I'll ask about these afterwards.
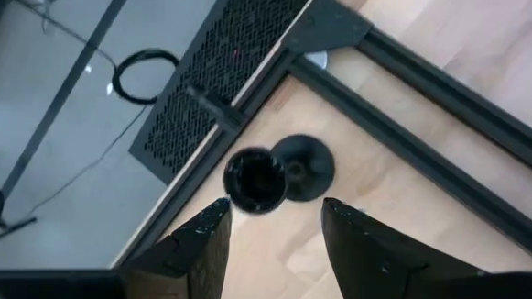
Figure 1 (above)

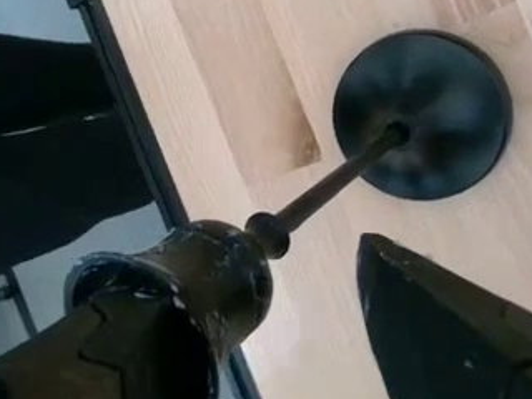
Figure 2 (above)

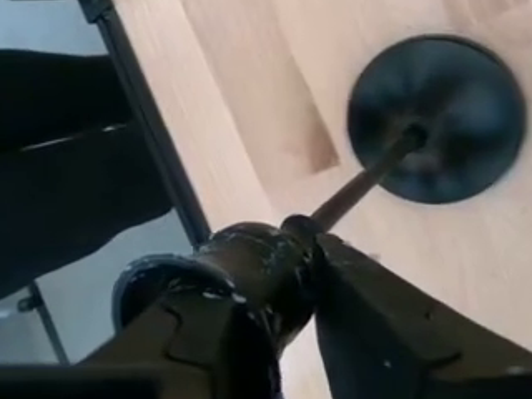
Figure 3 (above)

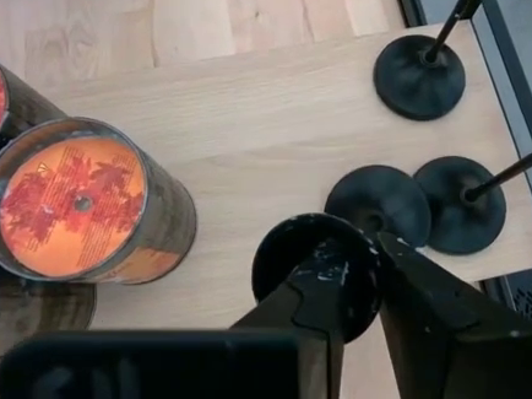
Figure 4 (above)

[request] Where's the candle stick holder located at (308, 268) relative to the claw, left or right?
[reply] Left
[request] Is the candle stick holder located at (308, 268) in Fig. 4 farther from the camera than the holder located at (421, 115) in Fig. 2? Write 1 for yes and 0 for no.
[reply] 0
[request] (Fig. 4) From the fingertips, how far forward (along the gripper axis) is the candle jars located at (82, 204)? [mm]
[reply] 78 millimetres
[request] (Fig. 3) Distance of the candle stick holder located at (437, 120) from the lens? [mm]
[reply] 205 millimetres
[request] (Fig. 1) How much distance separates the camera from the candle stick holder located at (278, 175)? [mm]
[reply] 146 millimetres
